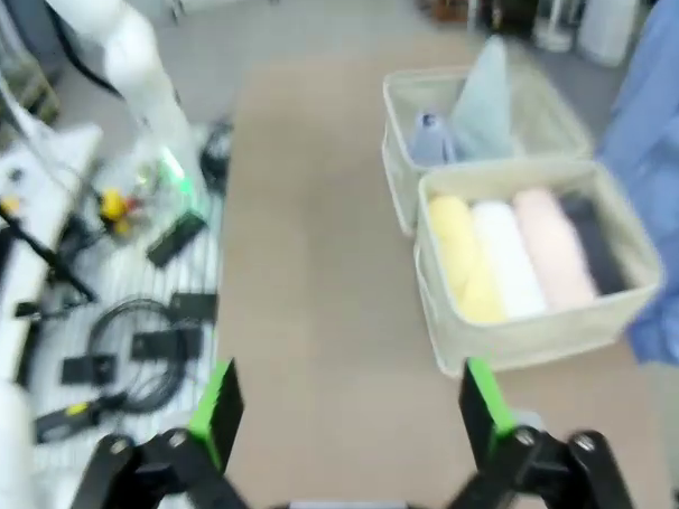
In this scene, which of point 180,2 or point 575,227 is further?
point 180,2

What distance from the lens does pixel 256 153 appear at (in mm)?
763

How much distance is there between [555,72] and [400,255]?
258.1cm

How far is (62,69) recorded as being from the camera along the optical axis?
127.55 inches

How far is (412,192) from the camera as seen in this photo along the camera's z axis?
1.828 ft

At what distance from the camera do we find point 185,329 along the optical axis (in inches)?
28.14

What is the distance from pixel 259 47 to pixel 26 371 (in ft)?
9.411

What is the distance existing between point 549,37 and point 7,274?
3430 millimetres

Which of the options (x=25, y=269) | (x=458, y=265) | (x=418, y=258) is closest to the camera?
(x=458, y=265)

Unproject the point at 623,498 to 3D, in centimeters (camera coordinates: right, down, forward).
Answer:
(6.4, 5.5, 6.3)

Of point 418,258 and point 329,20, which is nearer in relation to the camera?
point 418,258

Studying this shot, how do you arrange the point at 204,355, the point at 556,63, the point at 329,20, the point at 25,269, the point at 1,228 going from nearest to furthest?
the point at 204,355
the point at 25,269
the point at 1,228
the point at 556,63
the point at 329,20

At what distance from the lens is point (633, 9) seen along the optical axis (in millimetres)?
1941

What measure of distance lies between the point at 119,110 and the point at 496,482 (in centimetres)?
315.1

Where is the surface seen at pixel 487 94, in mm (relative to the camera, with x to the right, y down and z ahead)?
(240, -261, 594)

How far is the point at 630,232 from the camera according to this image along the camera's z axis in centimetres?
43.9

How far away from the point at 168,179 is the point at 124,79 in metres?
0.301

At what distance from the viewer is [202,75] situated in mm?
2716

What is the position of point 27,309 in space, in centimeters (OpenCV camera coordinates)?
(-69.2, 12.0, 70.5)

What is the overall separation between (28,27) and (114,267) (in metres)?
4.359

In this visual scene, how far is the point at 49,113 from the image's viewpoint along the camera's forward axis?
8.790 feet

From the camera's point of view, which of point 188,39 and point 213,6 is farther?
point 213,6

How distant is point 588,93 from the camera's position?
2223 millimetres
